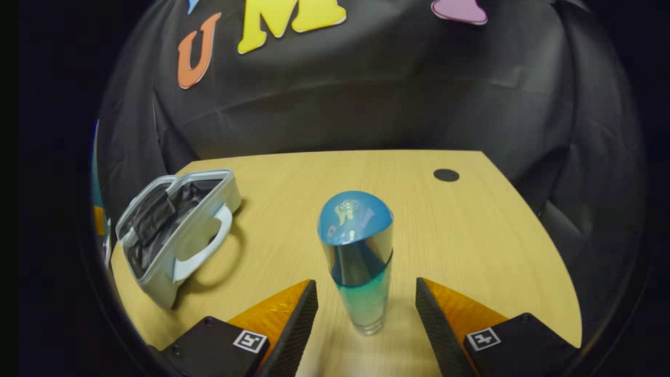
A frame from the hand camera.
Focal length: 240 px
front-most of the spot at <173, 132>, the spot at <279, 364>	the spot at <279, 364>
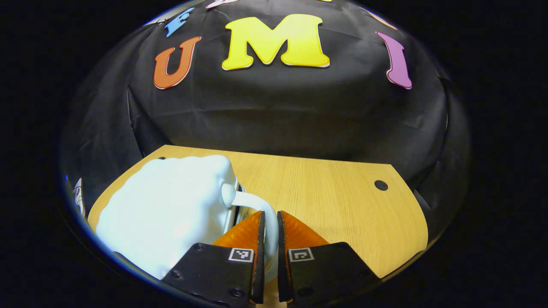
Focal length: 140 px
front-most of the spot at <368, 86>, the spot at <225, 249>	the spot at <225, 249>
